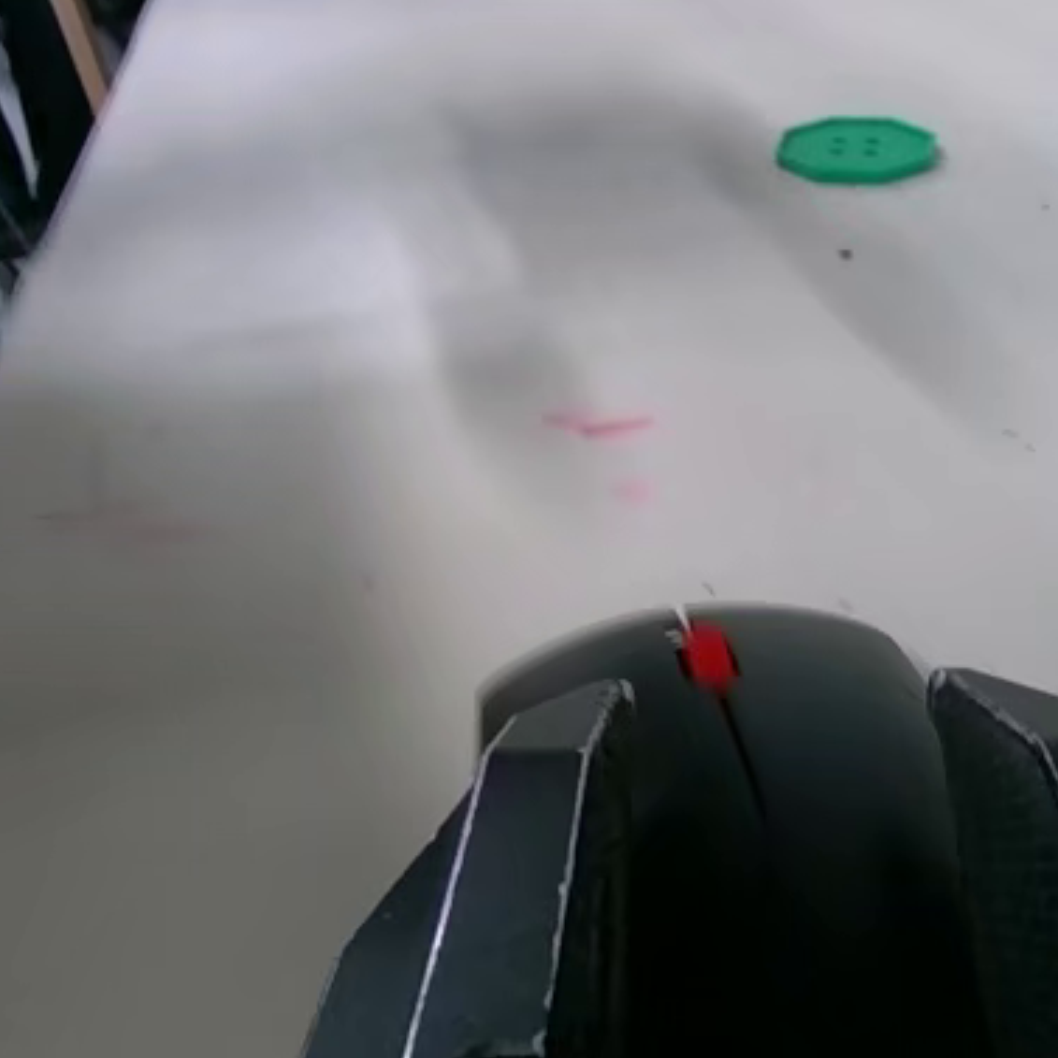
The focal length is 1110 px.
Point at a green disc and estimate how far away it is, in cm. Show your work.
Pixel: (848, 150)
Opposite edges: (778, 151), (935, 151)
Apparent size = 935 - 778 = 157 px
Actual size ≈ 4.3 cm
Distance = focal length * actual size / apparent size = 1110 * 4.3 / 157 = 30.4 cm
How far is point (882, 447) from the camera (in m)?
0.199
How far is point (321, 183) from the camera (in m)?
0.318
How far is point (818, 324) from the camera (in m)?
0.235
